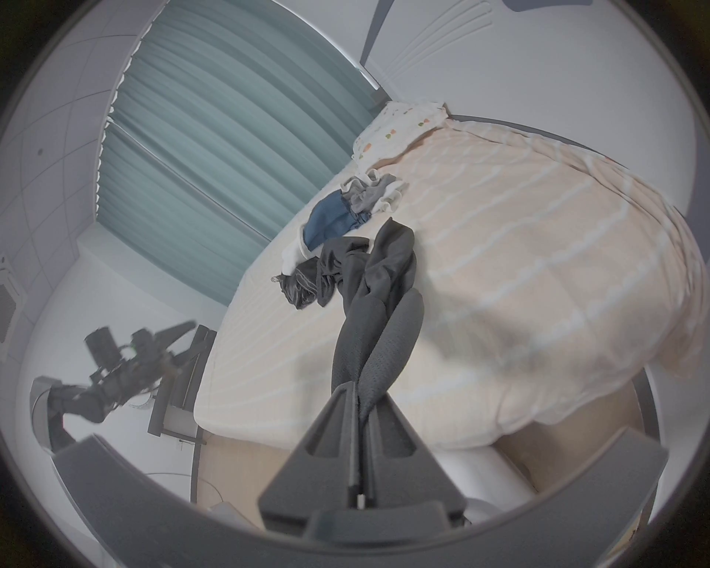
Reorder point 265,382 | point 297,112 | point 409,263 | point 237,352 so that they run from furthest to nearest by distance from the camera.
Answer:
point 297,112 → point 237,352 → point 265,382 → point 409,263

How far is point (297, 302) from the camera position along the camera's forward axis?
0.530 m

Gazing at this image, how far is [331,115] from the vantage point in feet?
3.923

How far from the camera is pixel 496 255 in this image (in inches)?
8.87

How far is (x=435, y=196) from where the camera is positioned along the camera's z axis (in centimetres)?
38.2

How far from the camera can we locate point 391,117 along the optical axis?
2.364 ft

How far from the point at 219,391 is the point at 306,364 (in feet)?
2.331

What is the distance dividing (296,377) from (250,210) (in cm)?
186.3

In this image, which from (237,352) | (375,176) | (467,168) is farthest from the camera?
(237,352)

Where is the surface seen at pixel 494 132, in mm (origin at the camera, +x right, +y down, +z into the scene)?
(339, -366, 321)

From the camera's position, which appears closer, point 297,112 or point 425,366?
point 425,366

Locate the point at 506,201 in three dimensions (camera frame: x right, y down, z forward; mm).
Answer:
(251, -136, 249)

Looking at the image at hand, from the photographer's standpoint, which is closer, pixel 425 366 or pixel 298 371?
pixel 425 366

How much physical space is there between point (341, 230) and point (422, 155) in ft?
1.177

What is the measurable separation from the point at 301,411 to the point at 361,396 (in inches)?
13.36

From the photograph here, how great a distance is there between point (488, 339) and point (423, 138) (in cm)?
71.1

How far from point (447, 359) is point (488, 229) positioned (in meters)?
0.205

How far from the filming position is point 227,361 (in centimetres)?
83.7

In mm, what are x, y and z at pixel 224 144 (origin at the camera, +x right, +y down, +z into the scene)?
(-1117, -1202, 1223)

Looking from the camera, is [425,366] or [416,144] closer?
[425,366]

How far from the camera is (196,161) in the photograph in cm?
126.0

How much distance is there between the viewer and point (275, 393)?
0.421 meters

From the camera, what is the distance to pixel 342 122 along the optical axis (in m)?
1.247
